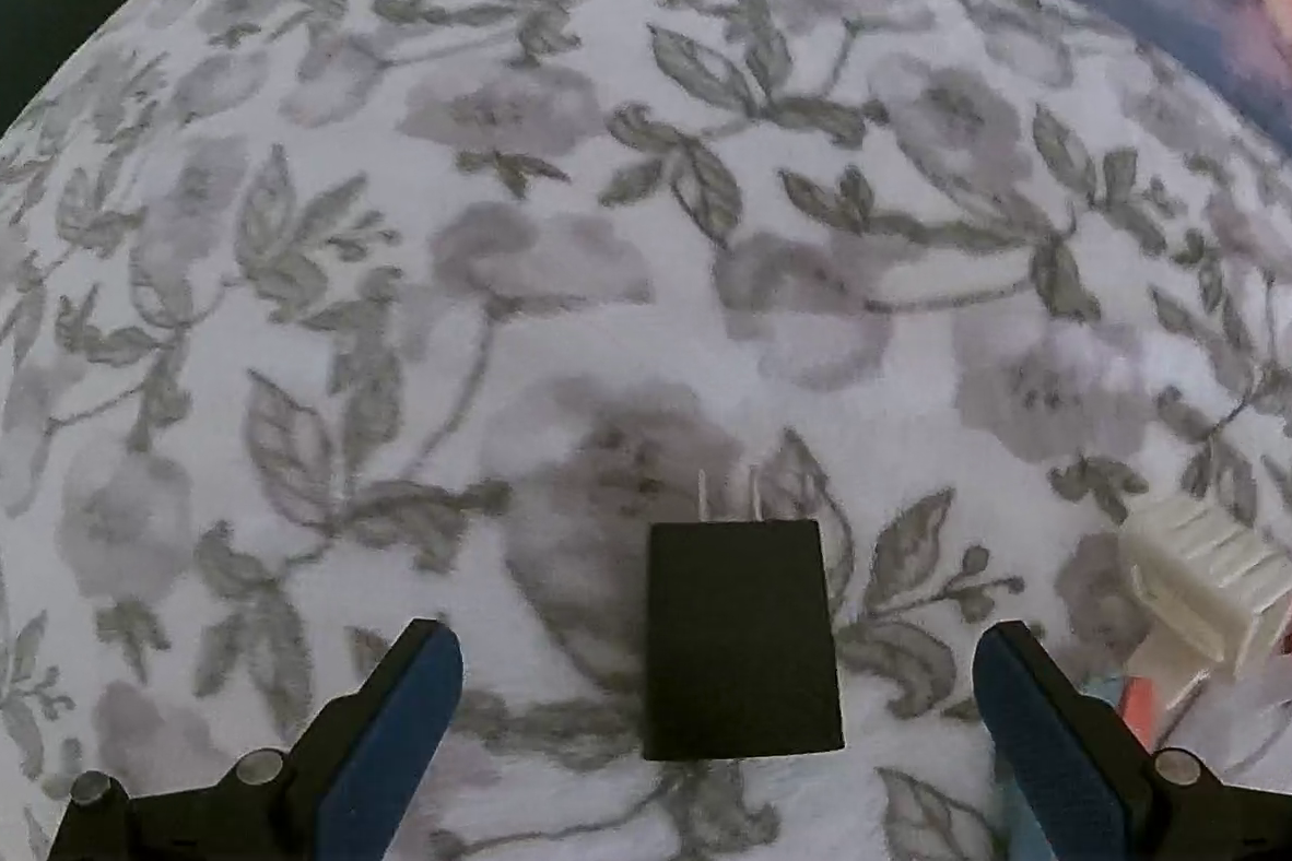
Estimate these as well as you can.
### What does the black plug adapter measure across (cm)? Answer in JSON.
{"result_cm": 4.0}

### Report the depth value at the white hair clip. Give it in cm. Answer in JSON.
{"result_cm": 12.9}

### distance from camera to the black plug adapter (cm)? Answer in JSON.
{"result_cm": 13.4}

